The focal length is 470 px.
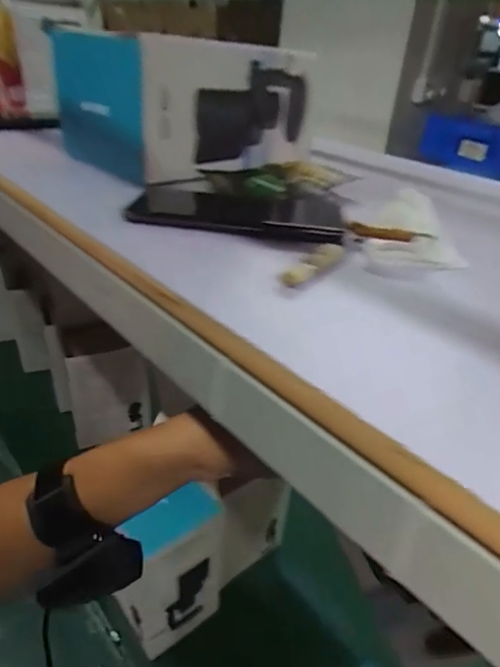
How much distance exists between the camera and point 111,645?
656mm

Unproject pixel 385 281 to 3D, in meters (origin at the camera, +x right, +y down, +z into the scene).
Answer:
(0.083, -0.032, 0.287)

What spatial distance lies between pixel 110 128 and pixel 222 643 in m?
0.736

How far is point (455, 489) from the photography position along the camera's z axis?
0.151 m

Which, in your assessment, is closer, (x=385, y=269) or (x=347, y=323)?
(x=347, y=323)

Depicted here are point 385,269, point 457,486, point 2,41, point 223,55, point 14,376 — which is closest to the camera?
point 457,486

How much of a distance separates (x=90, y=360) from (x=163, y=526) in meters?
0.404

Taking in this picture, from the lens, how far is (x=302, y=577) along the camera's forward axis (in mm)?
748

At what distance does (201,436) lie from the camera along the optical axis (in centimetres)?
31.9

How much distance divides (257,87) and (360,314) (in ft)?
0.983

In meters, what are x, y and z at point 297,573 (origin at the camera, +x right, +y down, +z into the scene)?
(0.076, 0.383, 0.751)

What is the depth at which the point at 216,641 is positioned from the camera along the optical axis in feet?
2.401

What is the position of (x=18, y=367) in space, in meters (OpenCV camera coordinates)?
(-0.572, 0.085, 1.162)

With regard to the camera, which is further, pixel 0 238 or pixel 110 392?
pixel 0 238

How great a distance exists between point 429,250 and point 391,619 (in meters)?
0.314

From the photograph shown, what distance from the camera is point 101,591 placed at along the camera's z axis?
0.320 m

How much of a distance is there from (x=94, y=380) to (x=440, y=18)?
1564 mm

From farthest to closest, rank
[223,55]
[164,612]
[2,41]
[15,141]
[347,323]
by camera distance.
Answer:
[2,41] → [164,612] → [15,141] → [223,55] → [347,323]

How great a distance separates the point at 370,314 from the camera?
255 mm

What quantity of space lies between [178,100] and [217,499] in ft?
1.458

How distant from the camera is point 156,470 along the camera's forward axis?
32.5 centimetres

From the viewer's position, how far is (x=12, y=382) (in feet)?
3.589
